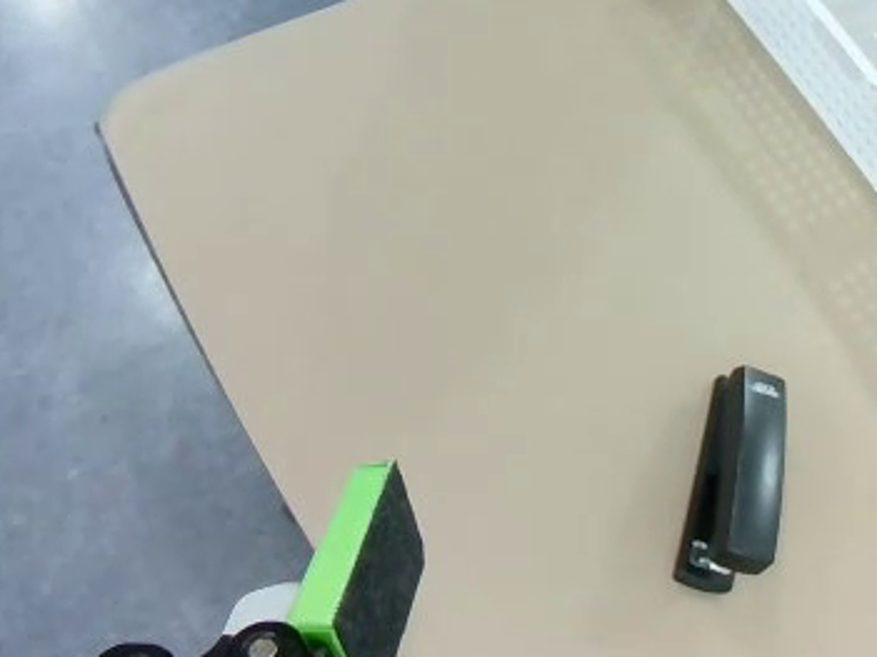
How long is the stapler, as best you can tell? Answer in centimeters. 12.1 centimetres
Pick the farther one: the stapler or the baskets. the baskets
